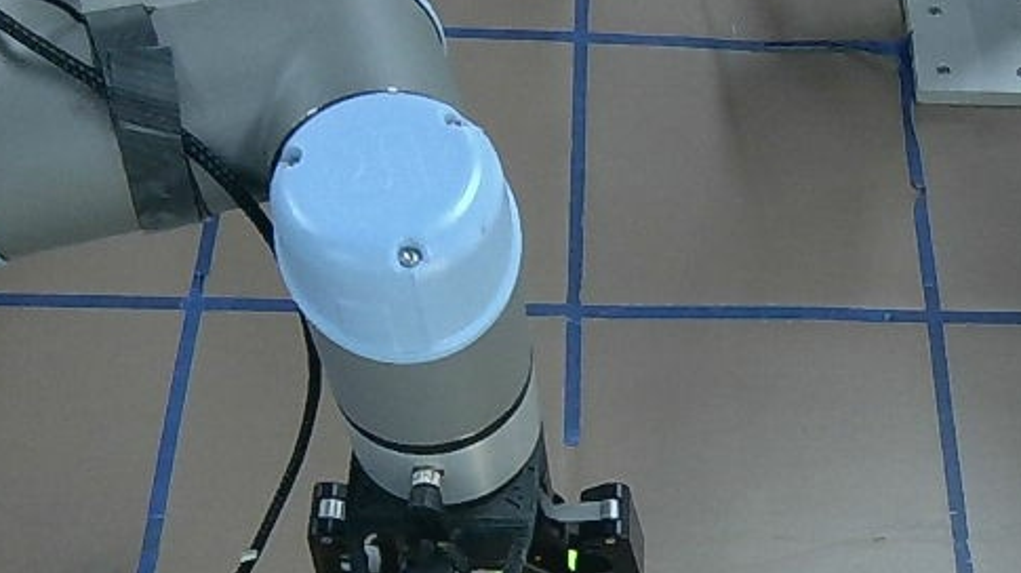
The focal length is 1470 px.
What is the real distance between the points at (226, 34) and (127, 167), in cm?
5.8
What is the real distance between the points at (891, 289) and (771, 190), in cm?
11.5
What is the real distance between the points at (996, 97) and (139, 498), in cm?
65.8
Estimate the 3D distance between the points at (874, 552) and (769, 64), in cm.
40.2
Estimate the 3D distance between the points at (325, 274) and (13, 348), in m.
0.581
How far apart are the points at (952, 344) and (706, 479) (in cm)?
19.8
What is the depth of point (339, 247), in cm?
44.7
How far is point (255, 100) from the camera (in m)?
0.515
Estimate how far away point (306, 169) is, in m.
0.460
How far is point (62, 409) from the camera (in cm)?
91.4
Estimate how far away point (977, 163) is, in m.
1.047
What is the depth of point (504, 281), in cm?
48.5
